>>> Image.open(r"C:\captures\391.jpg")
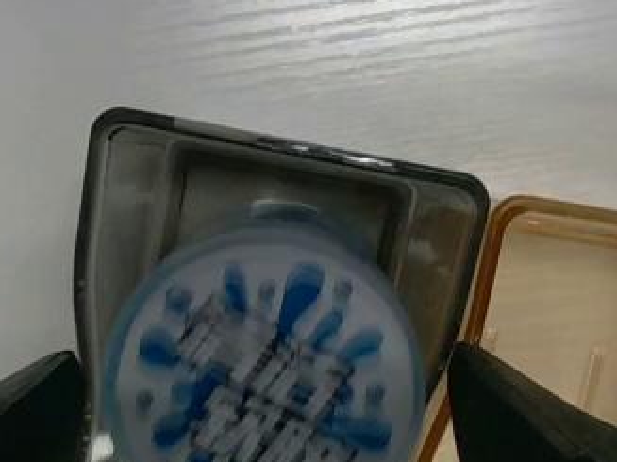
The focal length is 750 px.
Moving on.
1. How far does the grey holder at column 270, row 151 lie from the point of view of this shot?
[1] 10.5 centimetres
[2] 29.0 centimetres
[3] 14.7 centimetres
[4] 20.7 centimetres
[3]
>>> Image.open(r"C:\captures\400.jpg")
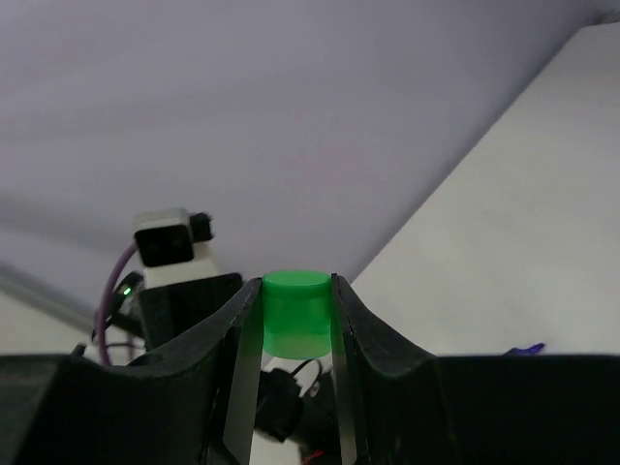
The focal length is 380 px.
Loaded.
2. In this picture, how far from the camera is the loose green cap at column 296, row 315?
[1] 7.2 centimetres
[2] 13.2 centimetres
[2]
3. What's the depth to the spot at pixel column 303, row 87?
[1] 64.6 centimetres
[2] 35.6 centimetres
[1]
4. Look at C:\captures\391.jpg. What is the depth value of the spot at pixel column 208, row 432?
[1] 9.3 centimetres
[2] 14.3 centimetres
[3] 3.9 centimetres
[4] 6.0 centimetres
[2]
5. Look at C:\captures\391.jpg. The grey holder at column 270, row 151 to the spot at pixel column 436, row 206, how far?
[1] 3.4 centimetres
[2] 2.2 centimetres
[1]
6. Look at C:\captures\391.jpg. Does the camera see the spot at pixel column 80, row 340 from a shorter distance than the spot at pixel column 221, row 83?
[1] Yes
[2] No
[1]
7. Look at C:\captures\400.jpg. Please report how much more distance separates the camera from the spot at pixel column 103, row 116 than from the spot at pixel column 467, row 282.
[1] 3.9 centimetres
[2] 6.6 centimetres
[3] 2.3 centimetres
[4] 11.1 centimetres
[4]
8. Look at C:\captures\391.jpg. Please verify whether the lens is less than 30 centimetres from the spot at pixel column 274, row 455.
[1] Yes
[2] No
[1]
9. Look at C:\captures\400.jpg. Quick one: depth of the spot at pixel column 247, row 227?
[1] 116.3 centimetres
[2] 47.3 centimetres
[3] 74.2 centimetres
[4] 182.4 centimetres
[3]
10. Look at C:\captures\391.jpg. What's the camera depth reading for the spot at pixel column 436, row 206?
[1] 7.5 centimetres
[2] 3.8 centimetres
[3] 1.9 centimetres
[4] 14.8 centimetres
[4]
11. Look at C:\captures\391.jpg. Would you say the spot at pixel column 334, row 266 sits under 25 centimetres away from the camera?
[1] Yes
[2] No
[1]
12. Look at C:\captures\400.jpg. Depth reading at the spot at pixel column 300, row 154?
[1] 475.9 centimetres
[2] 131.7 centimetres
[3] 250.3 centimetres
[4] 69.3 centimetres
[4]
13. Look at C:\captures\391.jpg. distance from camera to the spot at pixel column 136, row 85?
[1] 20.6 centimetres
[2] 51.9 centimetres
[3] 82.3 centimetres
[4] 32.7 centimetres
[1]
